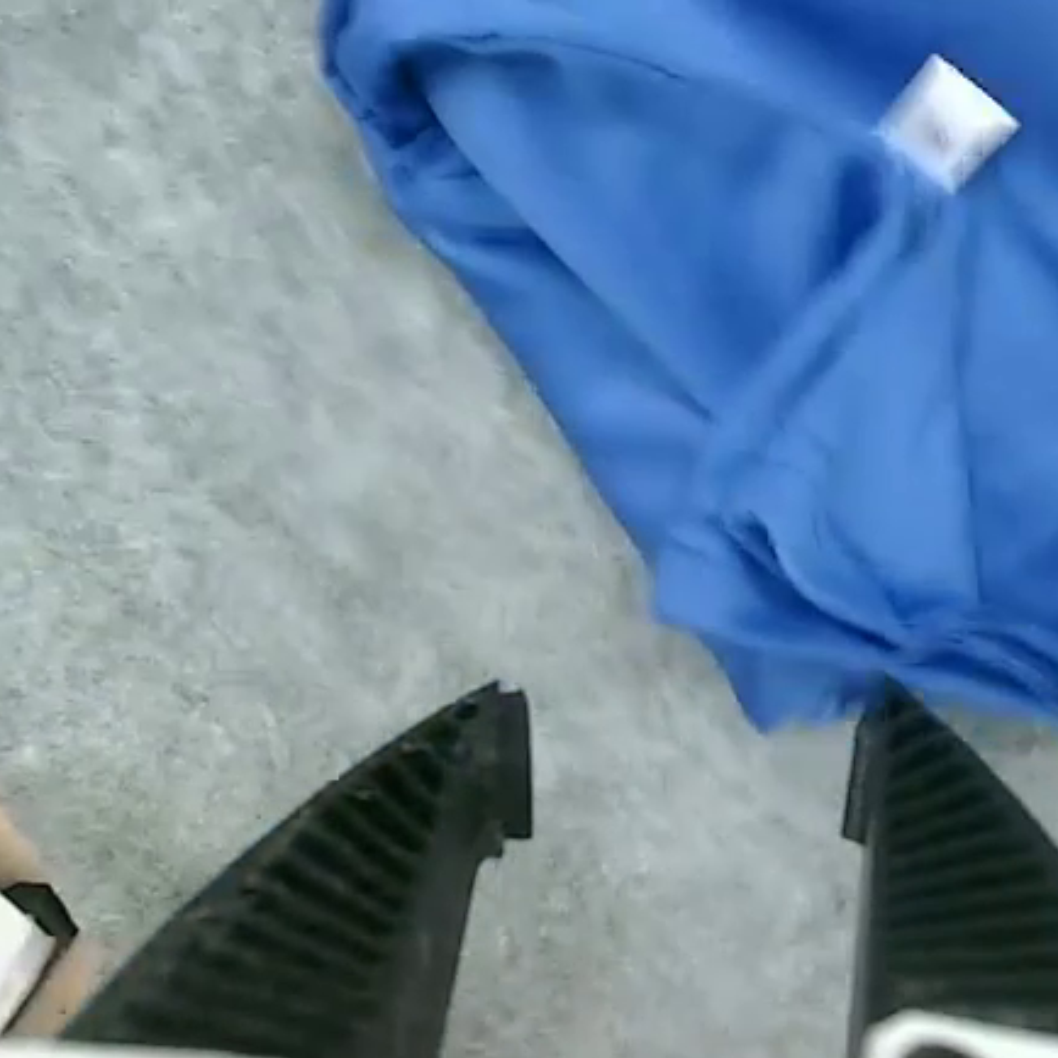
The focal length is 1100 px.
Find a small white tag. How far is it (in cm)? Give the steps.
Location: (944, 123)
Endpoints: (908, 90), (986, 160)
Apparent span = sqrt((986 - 908)^2 + (160 - 90)^2) = 105 px
Actual span: about 1.9 cm
Depth = focal length * actual span / apparent span = 1100 * 1.9 / 105 = 19.9 cm
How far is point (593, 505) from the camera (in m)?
0.230
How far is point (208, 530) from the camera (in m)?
0.228
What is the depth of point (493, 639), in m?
0.241
